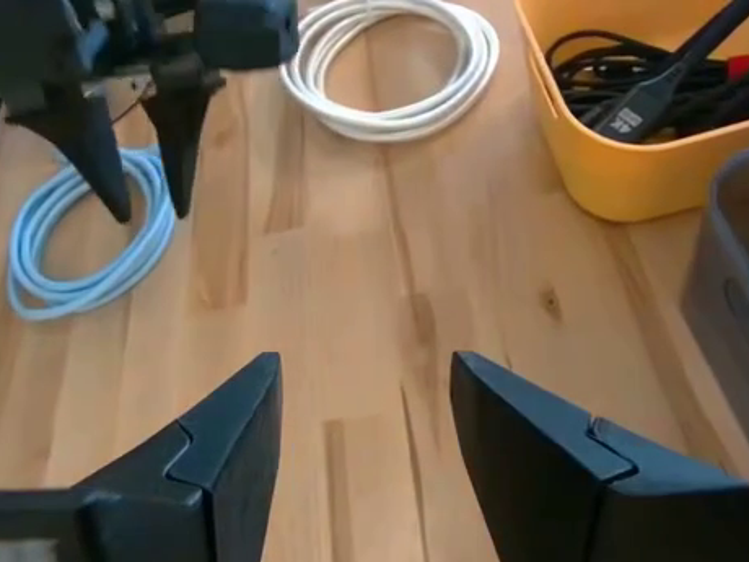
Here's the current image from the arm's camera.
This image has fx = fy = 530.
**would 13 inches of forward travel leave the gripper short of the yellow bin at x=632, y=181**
no

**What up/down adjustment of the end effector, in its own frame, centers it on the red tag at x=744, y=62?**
71 millimetres up

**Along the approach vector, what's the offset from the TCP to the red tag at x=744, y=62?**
205 millimetres

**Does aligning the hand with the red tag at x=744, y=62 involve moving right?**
yes

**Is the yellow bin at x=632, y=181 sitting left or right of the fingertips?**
right

